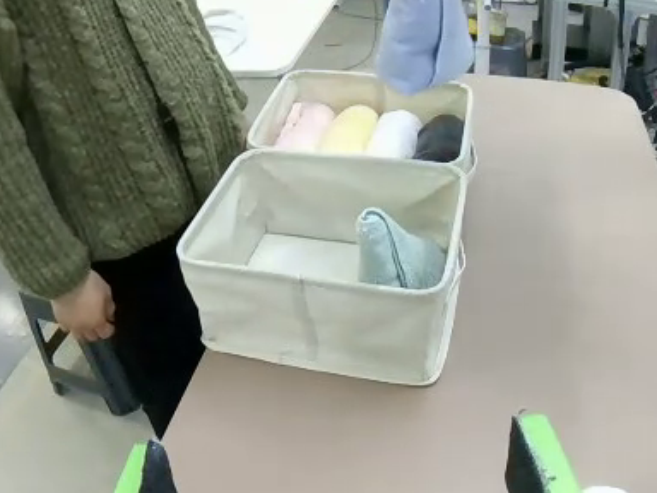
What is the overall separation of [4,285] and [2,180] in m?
1.834

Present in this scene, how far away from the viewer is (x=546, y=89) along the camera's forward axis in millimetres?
1125

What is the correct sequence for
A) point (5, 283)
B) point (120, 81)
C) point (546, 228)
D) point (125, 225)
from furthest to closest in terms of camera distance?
point (5, 283)
point (546, 228)
point (125, 225)
point (120, 81)

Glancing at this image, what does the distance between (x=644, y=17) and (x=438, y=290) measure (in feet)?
8.876

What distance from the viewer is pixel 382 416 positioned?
62.2 centimetres

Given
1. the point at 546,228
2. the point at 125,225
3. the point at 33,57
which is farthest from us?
the point at 546,228

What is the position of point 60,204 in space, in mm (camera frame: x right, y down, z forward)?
(-316, -52, 687)

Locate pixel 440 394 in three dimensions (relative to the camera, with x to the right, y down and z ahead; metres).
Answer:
(0.120, 0.155, 0.638)

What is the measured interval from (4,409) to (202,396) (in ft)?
4.561

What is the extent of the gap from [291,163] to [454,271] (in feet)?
0.887

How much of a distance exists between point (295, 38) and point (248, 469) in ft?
3.550

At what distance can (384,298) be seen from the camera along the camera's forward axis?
57.0 cm

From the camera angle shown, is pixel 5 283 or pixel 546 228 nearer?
pixel 546 228

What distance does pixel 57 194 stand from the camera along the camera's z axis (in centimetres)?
67.9

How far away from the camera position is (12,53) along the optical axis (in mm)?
549

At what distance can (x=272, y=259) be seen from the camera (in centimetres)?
80.3

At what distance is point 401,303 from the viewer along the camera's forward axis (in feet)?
1.867

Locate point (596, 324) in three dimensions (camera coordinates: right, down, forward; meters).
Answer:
(0.321, 0.090, 0.693)

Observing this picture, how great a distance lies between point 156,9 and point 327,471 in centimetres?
54.6

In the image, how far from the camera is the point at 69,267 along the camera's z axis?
0.626 meters

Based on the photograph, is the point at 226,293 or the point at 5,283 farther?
the point at 5,283

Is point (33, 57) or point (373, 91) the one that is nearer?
point (33, 57)

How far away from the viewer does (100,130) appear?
65.2 cm
